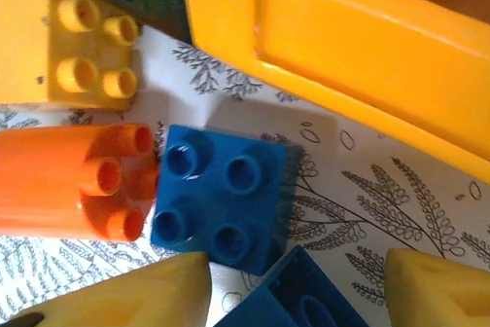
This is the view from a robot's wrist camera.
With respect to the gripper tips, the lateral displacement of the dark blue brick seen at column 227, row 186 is 0.017 metres to the left.
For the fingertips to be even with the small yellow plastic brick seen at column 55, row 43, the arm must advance 0.024 metres.
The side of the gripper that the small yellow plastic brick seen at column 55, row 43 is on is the left.
